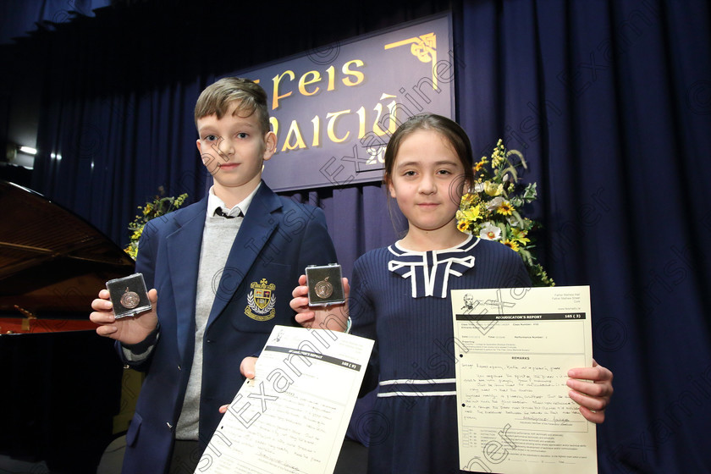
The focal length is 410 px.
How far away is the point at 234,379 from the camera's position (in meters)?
1.03

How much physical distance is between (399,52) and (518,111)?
3.61 ft

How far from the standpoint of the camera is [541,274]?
7.67 feet

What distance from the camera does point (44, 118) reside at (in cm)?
535

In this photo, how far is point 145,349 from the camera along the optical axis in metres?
1.08

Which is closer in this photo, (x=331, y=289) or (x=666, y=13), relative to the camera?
(x=331, y=289)

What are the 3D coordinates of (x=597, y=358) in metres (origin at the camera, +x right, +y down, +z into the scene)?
(1.54, 0.77, 2.59)

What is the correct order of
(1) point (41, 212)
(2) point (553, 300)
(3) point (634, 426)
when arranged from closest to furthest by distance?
(2) point (553, 300) → (1) point (41, 212) → (3) point (634, 426)

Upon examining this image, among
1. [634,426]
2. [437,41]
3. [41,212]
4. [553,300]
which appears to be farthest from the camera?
[437,41]

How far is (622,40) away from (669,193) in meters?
1.07

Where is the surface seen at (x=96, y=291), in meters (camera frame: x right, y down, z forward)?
(-1.69, 0.36, 2.66)

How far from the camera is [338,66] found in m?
3.66

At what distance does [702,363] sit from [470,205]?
158cm

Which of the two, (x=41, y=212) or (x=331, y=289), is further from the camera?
(x=41, y=212)

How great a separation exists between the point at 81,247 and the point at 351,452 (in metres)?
2.26

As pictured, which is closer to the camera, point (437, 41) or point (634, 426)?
point (634, 426)

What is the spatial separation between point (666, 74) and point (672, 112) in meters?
0.25

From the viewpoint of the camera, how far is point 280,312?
3.57ft

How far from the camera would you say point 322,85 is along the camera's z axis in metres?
3.74

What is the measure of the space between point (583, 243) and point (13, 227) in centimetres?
336

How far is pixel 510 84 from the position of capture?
299cm

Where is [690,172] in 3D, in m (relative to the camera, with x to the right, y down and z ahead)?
(2.01, -0.39, 2.44)

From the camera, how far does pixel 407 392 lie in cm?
96
